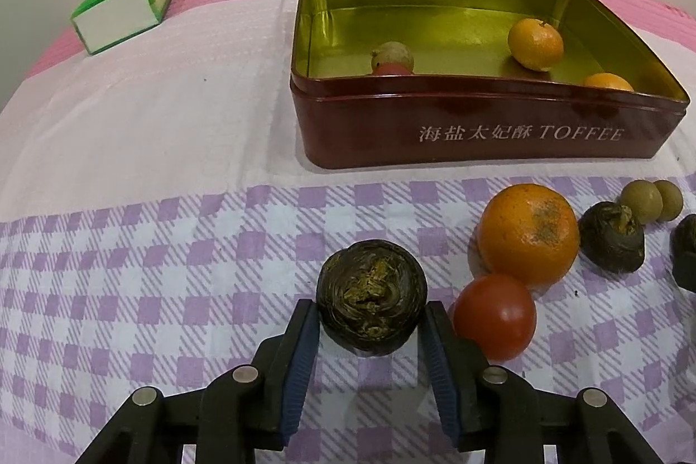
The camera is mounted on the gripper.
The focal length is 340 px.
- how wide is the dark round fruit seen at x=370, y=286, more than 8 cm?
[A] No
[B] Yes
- [A]
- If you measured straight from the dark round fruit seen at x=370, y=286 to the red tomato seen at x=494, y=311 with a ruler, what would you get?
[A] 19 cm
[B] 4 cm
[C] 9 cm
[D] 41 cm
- [B]
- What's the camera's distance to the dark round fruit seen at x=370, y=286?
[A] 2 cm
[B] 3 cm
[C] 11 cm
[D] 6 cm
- [C]
